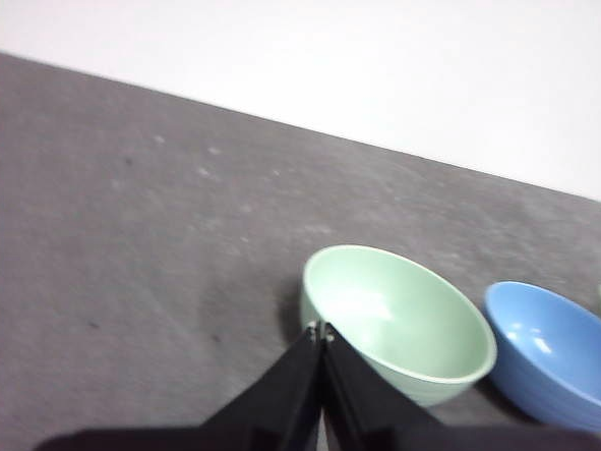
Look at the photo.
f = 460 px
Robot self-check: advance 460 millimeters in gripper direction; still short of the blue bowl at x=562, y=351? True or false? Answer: false
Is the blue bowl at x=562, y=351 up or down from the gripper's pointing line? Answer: down
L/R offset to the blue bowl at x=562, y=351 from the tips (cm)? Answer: 21.4 centimeters to the right
